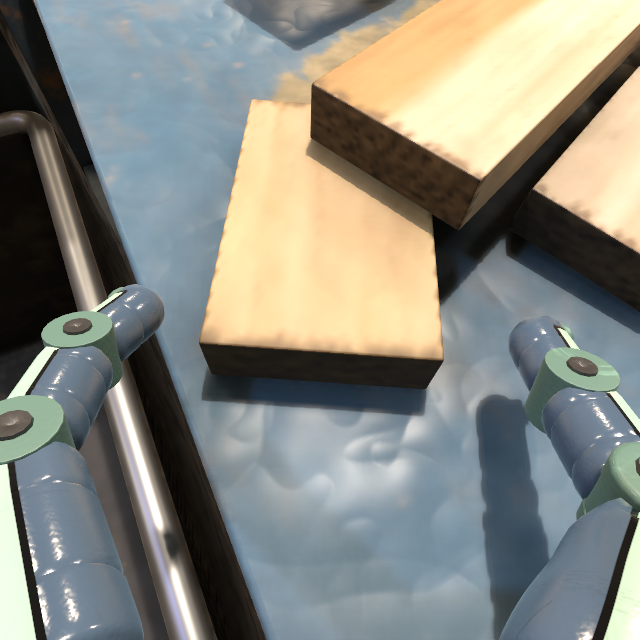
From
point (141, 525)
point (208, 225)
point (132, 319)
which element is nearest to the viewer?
point (132, 319)

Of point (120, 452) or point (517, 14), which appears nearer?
point (517, 14)

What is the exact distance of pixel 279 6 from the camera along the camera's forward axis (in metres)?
0.19

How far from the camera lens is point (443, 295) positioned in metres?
0.12

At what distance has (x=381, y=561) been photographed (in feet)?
0.29

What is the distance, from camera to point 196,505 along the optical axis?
8.46 inches

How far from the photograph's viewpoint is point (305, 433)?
100 mm

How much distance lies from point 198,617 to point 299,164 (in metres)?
0.14

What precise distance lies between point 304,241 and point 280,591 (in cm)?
7.2

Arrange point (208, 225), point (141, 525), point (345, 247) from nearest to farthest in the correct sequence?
point (345, 247) → point (208, 225) → point (141, 525)

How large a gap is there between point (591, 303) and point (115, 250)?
30.4 cm

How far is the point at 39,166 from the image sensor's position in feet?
0.77

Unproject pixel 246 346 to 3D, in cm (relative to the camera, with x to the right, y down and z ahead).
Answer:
(-1.5, 0.5, 9.3)

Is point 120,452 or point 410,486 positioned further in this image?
point 120,452

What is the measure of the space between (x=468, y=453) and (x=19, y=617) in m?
0.08

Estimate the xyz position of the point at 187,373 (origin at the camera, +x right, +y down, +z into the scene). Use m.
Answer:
(-0.031, 0.012, 0.106)

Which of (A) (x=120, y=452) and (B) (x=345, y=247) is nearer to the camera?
(B) (x=345, y=247)

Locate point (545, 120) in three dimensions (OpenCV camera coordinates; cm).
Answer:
(5.4, -4.8, 11.0)

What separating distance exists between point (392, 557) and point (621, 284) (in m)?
0.09

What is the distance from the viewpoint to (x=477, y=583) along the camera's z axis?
0.09 m

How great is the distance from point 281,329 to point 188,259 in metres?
0.04

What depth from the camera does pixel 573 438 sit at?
66 millimetres

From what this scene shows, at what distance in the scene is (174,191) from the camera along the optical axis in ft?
0.44
